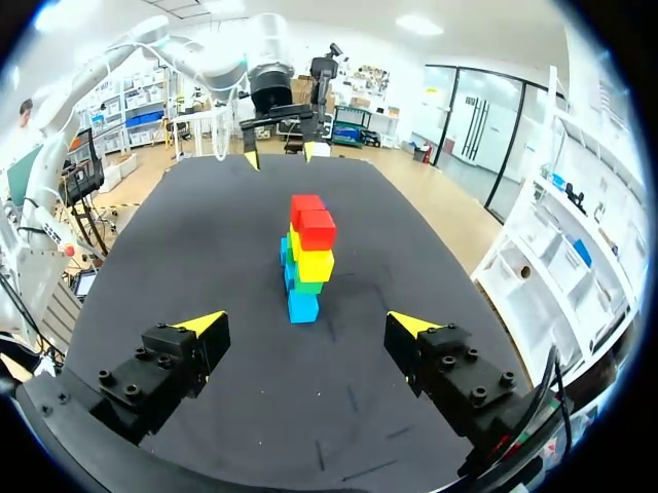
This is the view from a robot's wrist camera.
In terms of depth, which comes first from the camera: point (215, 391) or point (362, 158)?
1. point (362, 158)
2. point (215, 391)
2
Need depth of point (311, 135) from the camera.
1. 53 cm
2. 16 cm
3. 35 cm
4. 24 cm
3
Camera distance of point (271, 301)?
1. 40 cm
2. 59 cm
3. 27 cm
3
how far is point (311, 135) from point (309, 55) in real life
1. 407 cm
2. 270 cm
1
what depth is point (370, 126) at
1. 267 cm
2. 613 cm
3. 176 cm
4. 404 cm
4
